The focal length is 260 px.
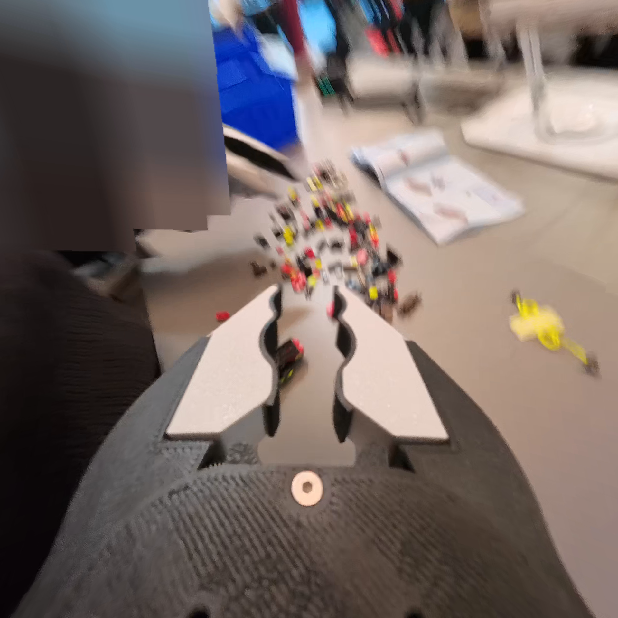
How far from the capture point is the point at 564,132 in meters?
0.330

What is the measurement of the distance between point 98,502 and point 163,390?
2.7cm

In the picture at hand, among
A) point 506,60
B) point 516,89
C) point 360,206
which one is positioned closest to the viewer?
point 360,206

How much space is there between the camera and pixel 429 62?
194.3 cm

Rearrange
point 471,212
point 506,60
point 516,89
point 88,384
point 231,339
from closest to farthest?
point 231,339
point 88,384
point 471,212
point 516,89
point 506,60

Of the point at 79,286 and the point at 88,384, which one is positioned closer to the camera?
the point at 88,384

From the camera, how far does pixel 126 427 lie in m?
0.065

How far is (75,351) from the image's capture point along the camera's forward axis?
0.202 metres

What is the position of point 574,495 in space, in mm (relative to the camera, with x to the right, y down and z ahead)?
(152, 107, 149)

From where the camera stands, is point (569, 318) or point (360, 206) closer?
point (569, 318)

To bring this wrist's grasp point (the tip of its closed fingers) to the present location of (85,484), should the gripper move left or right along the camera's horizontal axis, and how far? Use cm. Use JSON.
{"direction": "left", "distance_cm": 4.6}

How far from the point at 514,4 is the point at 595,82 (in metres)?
0.274

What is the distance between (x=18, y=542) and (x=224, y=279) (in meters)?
0.251

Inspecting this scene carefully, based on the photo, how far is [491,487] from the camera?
54 millimetres

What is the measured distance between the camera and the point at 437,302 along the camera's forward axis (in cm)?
24.0

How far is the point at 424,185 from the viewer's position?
0.338m

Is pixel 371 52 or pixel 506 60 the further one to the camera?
pixel 371 52

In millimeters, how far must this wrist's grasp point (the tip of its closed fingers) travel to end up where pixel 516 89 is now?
582

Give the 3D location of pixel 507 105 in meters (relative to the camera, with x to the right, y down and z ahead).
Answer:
(0.318, -0.328, 0.417)

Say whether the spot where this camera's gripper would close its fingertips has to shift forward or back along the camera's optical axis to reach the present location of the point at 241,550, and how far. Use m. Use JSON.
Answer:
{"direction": "back", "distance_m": 0.110}

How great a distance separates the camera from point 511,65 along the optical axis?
1526 mm

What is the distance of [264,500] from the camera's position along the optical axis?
0.158 feet

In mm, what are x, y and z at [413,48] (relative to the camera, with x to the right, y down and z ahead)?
(812, -2023, 2011)

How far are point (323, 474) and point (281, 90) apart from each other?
1.904 feet

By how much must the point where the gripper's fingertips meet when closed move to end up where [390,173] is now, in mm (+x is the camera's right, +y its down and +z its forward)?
(113, -173, 206)

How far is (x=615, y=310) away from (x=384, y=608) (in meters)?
0.283

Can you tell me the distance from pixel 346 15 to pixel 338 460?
151.41 inches
